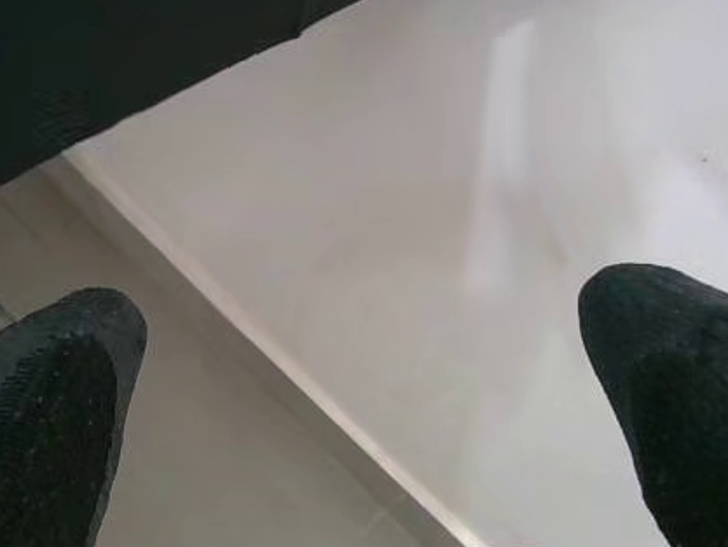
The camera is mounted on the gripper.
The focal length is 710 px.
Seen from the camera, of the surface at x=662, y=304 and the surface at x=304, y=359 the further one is the surface at x=304, y=359.
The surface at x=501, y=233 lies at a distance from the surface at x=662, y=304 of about 50.7 centimeters.
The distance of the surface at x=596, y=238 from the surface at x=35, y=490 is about 51.9 centimeters.
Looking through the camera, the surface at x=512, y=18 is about 48.6 centimeters away.
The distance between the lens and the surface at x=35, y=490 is 6.7 centimeters.
